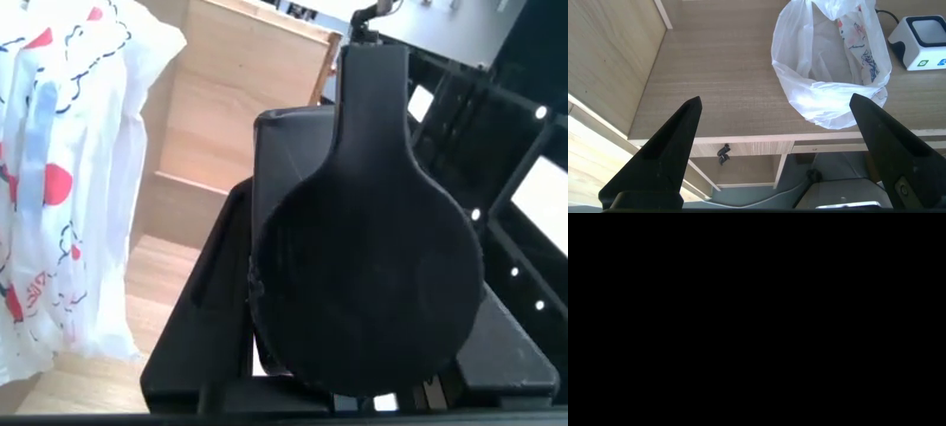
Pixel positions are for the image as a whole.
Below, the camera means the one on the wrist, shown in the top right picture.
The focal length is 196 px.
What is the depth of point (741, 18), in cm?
54.4
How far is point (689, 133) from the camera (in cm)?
10.7
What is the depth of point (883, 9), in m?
0.57
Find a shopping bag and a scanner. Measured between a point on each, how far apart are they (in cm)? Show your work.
Shopping bag: pixel (827, 65), depth ≈ 42.9 cm
Scanner: pixel (920, 32), depth ≈ 40.8 cm
Gap in the image plane ≈ 20.1 cm
Depth gap = 42.9 - 40.8 = 2.1 cm
Straight-line distance = √(gap in the image plane² + depth gap²) = √(20.1² + 2.1²) = 20.2 cm
